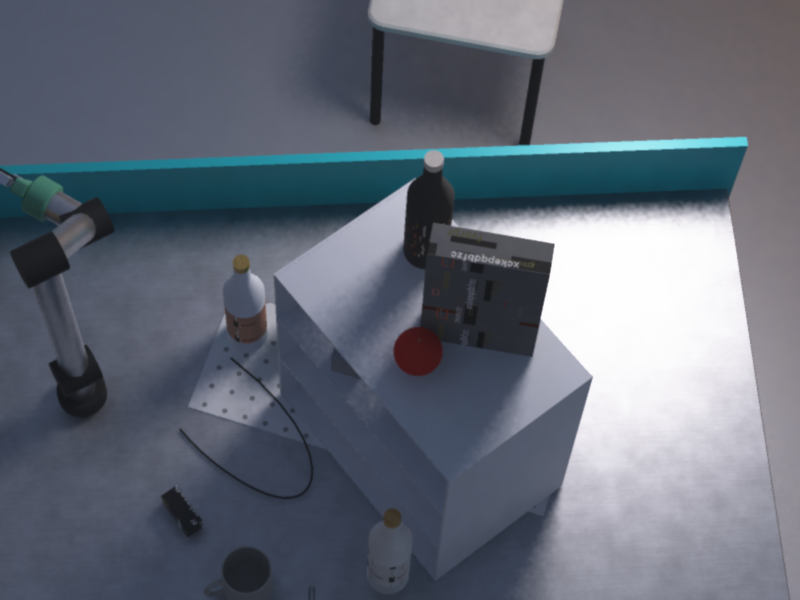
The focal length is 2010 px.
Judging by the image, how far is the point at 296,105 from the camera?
5.082 m

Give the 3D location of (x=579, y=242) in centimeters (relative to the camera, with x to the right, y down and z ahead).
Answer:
(35.2, -11.3, 394.8)

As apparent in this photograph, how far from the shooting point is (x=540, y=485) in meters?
3.607

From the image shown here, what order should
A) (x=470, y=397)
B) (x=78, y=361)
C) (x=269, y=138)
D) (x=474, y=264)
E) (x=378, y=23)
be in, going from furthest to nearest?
(x=269, y=138) → (x=378, y=23) → (x=78, y=361) → (x=470, y=397) → (x=474, y=264)

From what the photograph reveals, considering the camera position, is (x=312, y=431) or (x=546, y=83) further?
(x=546, y=83)

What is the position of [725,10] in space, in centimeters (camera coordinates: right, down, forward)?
(84.8, -75.4, 524.9)

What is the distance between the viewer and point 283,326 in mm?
3483

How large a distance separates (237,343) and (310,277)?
495 millimetres

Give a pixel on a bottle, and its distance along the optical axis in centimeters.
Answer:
(389, 553), 344.2 centimeters

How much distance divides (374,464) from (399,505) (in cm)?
17.2

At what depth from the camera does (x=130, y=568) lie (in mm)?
3627

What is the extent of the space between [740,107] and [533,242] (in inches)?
87.24

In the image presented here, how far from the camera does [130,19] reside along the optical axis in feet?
16.995

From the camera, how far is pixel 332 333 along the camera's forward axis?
10.808 feet

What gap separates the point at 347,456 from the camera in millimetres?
3727

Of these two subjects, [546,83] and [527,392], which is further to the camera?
[546,83]

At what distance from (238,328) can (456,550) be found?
22.93 inches

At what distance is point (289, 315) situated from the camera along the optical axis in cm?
348.8
